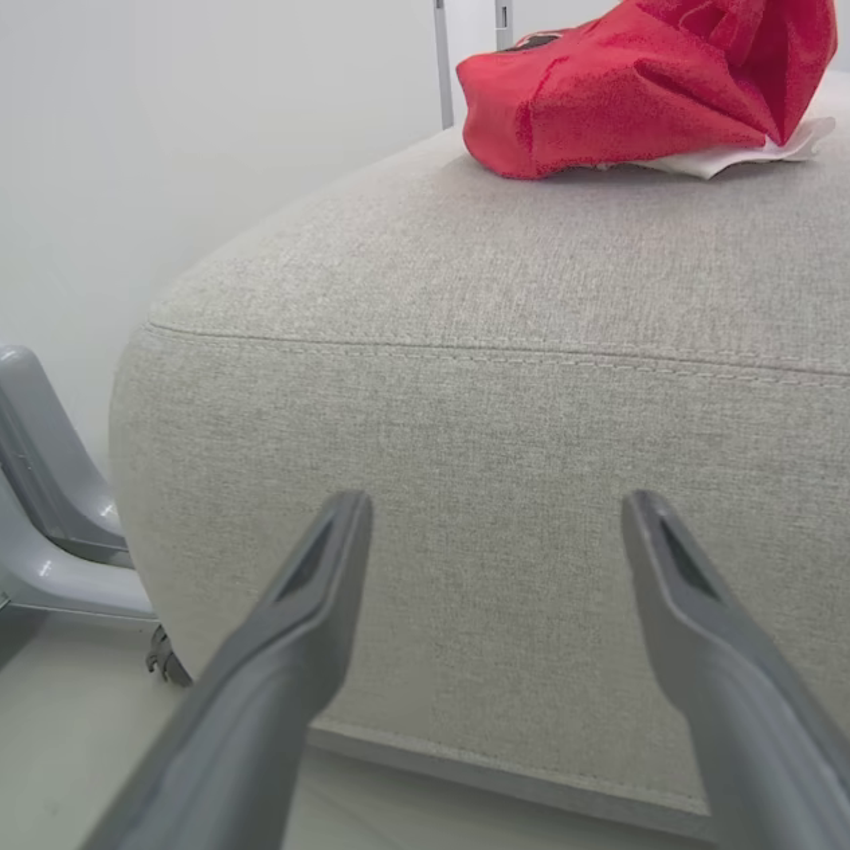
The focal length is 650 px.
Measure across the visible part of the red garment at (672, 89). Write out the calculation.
Physical size ≈ 17.6 cm
Endpoints: (462, 89), (818, 89)
Size in the image = 818 − 462 = 356 px
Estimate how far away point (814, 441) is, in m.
0.212
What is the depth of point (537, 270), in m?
0.260
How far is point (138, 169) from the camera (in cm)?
61.0
